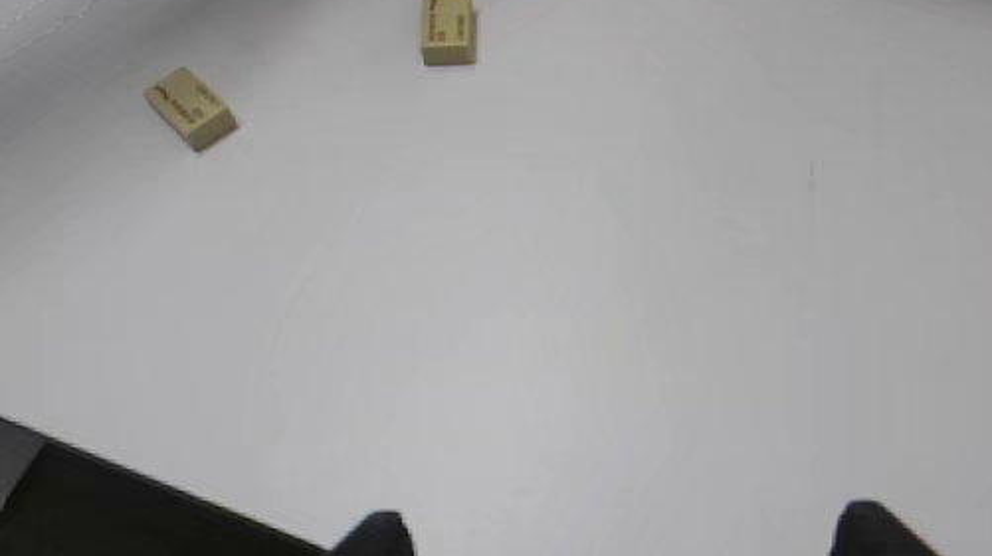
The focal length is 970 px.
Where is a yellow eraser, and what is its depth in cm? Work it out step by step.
Location: (183, 97)
Opposite edges: (164, 79), (219, 138)
Span in pixels = √((219 − 164)² + (138 − 79)²) = 81 px
Real span ≈ 3.3 cm
Depth = focal length × real span ÷ span in pixels = 970 × 3.3 ÷ 81 = 39.5 cm
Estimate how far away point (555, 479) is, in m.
0.341
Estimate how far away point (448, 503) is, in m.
0.337
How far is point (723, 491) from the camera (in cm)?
34.0
